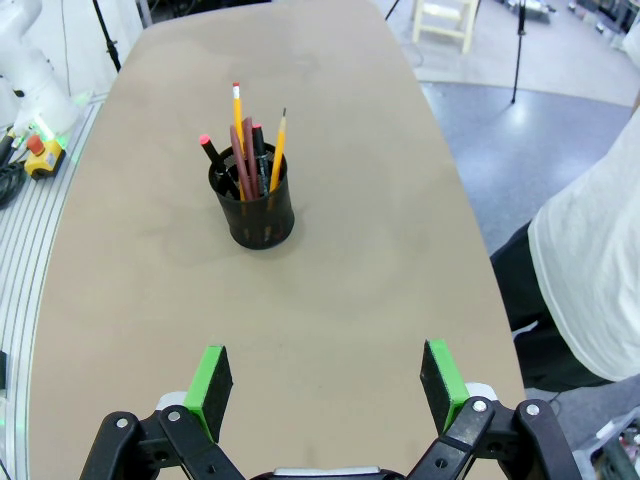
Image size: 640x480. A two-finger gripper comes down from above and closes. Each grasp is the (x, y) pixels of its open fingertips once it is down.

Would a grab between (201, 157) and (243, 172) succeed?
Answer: Yes

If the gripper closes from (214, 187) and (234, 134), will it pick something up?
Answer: No

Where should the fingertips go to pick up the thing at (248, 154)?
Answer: [[226, 124], [287, 147]]

